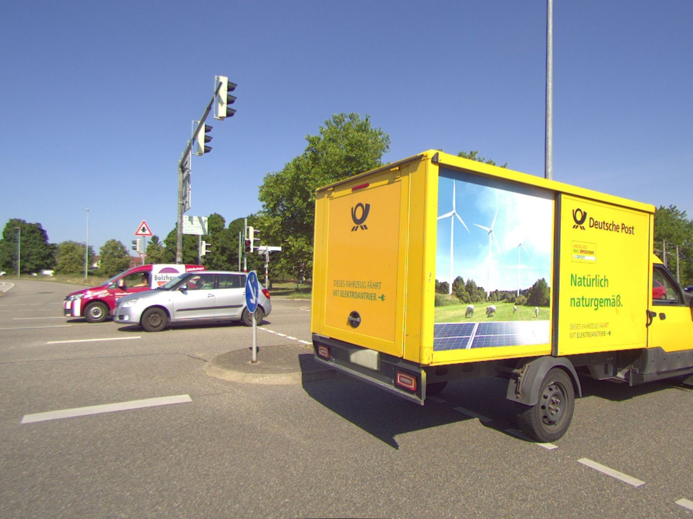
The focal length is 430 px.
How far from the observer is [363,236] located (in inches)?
109

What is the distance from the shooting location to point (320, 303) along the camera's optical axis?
2.57 meters

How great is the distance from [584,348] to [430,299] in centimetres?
197

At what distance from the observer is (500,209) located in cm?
333

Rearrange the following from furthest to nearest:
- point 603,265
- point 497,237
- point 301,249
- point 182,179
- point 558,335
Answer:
1. point 182,179
2. point 603,265
3. point 558,335
4. point 497,237
5. point 301,249

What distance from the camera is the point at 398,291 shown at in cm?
292

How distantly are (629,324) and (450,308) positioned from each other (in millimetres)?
2641

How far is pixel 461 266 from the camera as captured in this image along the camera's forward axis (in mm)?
3243

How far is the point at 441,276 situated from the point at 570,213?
5.42 ft

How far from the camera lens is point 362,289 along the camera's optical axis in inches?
110

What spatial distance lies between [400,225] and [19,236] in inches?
3660

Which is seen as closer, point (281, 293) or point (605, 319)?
point (281, 293)

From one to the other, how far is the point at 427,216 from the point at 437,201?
0.14m

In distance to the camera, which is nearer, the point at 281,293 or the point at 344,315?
the point at 344,315

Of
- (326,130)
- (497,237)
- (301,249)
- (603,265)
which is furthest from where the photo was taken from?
(603,265)

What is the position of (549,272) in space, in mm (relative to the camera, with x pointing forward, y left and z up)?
(3740, -1782, -107)

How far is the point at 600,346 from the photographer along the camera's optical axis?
4156 mm

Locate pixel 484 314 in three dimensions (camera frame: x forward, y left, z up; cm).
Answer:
(337, -109, -42)

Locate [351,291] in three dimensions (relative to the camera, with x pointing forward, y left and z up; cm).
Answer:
(268, -3, -19)

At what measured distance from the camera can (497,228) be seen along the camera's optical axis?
3.38 m

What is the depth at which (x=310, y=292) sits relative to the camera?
2.66m

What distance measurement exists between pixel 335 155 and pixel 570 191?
2449 mm

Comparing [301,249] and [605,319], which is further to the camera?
[605,319]
